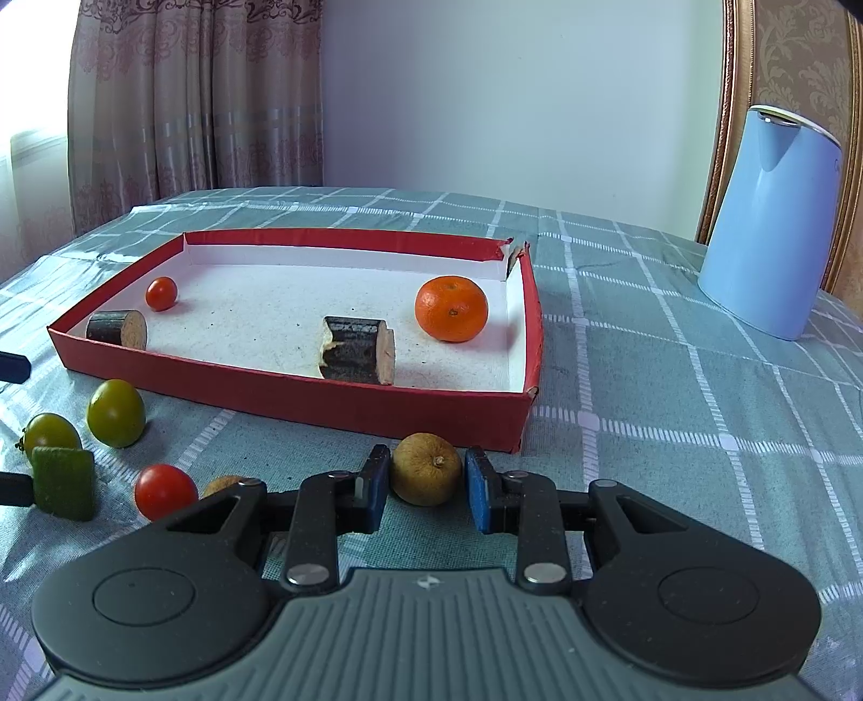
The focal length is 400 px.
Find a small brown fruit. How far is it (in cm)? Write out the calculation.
Location: (426, 468)
Edges: (424, 506), (429, 433)
Size in the image = √((429 − 424)² + (506 − 433)²) = 73 px
Actual size ≈ 2.6 cm
Distance = focal length × actual size / size in the image = 400 × 2.6 / 73 = 14.2 cm
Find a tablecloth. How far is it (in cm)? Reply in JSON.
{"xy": [675, 410], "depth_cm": 20.6}
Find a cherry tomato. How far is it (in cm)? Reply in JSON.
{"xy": [161, 293], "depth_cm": 26.6}
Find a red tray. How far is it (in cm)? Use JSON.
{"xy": [302, 386], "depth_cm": 17.0}
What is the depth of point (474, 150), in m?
1.054
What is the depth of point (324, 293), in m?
0.298
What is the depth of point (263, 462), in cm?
16.8
